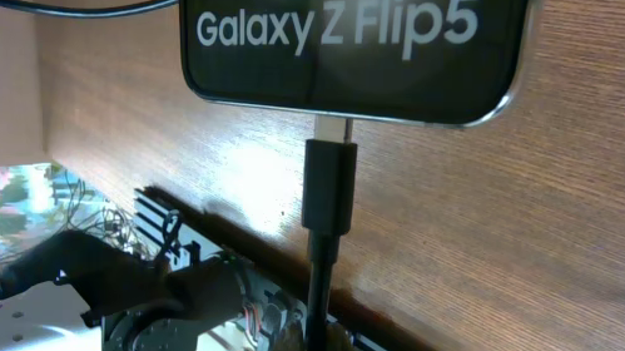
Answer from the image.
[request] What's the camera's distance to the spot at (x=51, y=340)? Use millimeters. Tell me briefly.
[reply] From where the picture was taken, the spot at (x=51, y=340) is about 246 mm away.
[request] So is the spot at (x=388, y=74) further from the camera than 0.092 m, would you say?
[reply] No
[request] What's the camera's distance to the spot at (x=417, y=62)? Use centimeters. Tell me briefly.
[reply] In camera coordinates, the spot at (x=417, y=62) has a depth of 6.1 cm.
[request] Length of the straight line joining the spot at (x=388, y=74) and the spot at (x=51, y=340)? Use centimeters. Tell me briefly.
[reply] The spot at (x=388, y=74) and the spot at (x=51, y=340) are 27.6 cm apart.
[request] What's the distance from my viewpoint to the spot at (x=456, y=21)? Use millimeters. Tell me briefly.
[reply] The camera sees the spot at (x=456, y=21) at a depth of 57 mm.
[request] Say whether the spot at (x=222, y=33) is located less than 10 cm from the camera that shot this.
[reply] Yes
